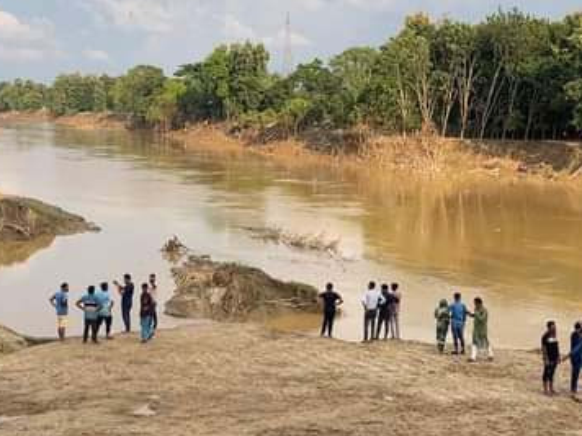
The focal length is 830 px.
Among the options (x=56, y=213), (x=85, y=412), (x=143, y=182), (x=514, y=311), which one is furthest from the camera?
(x=143, y=182)

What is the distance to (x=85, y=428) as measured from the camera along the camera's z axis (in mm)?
13239

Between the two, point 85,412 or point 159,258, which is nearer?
point 85,412

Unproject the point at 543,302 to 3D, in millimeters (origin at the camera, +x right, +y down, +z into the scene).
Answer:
(8680, 2923, 28818)

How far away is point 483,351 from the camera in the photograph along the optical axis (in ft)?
62.6

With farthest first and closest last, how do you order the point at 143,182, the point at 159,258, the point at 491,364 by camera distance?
the point at 143,182 > the point at 159,258 > the point at 491,364

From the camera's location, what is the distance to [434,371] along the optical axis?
17.5 m

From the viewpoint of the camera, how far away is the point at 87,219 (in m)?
46.7

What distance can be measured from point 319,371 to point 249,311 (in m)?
9.48

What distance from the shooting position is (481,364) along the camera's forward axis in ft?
60.6

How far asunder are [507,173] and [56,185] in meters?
38.2

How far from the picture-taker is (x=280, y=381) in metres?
16.6

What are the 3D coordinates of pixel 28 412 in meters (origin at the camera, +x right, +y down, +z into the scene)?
(-4.57, 3.39, 14.45)

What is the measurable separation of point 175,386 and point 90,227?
28611 mm

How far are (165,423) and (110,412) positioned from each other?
127cm

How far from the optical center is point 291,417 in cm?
1392

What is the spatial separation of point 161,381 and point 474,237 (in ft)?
96.0

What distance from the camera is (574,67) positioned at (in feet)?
237

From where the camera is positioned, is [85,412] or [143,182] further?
[143,182]

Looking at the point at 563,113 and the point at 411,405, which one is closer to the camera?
the point at 411,405

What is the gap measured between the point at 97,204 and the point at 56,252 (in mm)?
16621

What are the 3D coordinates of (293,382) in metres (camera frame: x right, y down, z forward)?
(0.05, 3.27, 16.53)

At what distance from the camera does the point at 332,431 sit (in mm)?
13145
